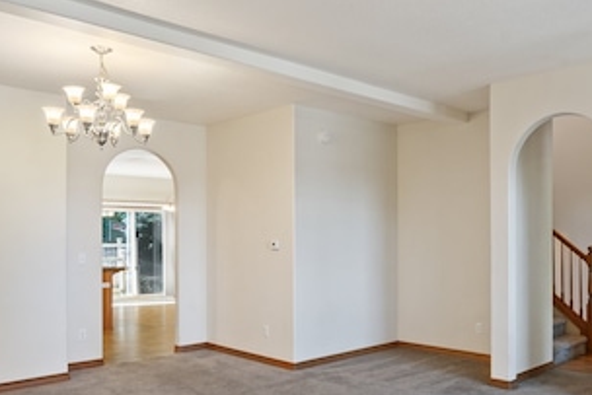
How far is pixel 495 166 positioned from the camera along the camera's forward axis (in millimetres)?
4907

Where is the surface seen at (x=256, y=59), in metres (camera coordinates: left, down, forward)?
(0.27, -1.02, 4.41)

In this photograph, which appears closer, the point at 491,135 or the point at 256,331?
the point at 491,135

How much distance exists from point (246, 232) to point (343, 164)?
135 centimetres

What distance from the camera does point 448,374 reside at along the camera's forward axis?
5.33m

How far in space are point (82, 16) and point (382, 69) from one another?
7.52 feet

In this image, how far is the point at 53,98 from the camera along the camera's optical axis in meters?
5.85

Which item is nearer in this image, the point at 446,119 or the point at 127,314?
the point at 446,119

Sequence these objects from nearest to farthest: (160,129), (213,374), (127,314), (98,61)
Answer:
(98,61)
(213,374)
(160,129)
(127,314)

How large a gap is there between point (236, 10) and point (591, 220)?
224 inches

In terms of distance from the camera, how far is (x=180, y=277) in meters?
6.96

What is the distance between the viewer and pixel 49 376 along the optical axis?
5.66 meters

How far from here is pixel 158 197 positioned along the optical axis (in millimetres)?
13028

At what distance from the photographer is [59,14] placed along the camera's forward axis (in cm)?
350

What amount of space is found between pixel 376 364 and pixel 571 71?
3.43m

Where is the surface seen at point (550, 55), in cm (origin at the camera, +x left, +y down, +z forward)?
(-196, -109, 424)

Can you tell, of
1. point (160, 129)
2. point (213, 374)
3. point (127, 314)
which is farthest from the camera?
point (127, 314)

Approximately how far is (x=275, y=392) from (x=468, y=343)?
2383 millimetres

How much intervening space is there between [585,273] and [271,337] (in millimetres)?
3932

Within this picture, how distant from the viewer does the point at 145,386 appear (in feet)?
17.6

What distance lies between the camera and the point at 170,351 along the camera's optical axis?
23.1 ft

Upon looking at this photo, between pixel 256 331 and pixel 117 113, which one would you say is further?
pixel 256 331

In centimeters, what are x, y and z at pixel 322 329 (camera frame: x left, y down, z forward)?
(-30, 144, 607)
